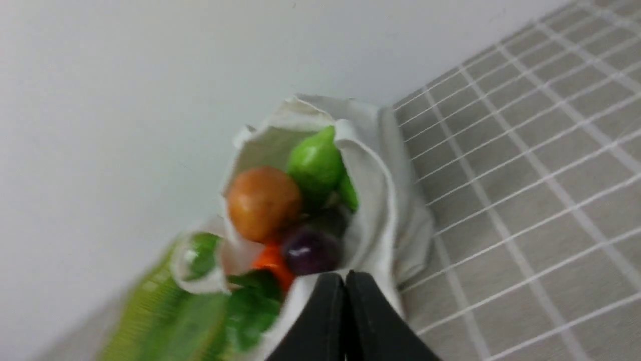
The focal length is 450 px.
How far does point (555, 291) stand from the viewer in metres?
0.277

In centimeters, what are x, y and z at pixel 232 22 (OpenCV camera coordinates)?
(-10.9, -18.5, 50.8)

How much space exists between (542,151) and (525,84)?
11.2cm

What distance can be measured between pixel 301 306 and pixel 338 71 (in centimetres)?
33.5

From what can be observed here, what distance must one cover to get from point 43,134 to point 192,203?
0.672 feet

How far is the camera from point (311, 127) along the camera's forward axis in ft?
1.329

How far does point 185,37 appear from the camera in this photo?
0.516 m

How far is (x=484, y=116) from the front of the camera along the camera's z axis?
1.497ft

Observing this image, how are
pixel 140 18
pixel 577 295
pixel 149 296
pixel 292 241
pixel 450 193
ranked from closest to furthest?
1. pixel 577 295
2. pixel 292 241
3. pixel 450 193
4. pixel 140 18
5. pixel 149 296

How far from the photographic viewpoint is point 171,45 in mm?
520

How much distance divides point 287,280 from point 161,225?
15.76 inches

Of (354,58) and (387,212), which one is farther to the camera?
(354,58)

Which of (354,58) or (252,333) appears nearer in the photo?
(252,333)

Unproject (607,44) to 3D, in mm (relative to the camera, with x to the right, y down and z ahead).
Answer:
(257, -134, 423)

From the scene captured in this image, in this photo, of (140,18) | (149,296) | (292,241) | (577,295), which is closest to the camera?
(577,295)

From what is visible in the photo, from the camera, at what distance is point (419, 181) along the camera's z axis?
44.1 centimetres

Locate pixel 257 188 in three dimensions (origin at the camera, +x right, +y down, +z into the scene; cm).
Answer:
(-5.7, 0.0, 35.1)

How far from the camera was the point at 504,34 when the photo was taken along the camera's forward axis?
538mm

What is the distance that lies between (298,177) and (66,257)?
50.7 cm

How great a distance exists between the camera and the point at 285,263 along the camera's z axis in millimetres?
341

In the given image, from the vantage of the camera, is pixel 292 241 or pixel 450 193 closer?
pixel 292 241

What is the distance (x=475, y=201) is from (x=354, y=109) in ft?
0.421

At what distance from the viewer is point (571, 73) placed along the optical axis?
0.423 metres
